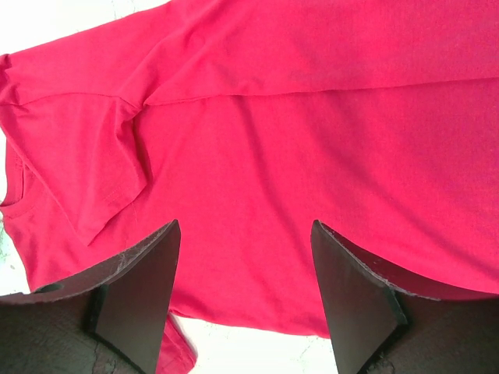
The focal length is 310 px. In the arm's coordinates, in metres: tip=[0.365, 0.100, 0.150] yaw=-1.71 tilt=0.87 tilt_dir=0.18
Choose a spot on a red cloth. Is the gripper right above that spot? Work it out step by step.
Red cloth: at (245, 120)
Spot straight below the gripper: (296, 203)
Gap right in the picture ≈ -0.047 m
Gap up in the picture ≈ 0.076 m
Picture right, in the arm's axes = (cos(yaw), sin(yaw)) = (cos(-1.71), sin(-1.71)) = (-0.139, -0.990)
Picture up, in the arm's axes = (-sin(yaw), cos(yaw)) = (0.990, -0.139)
Move = gap right * picture right + gap up * picture up = -0.047 * (-0.139, -0.990) + 0.076 * (0.990, -0.139) = (0.082, 0.036) m
New position = tip + move = (0.365, 0.100) + (0.082, 0.036) = (0.447, 0.136) m
Distance to move = sqrt(0.082^2 + 0.036^2) = 0.090 m
Lined up (within 0.02 m)? 0.090 >= 0.02, so no
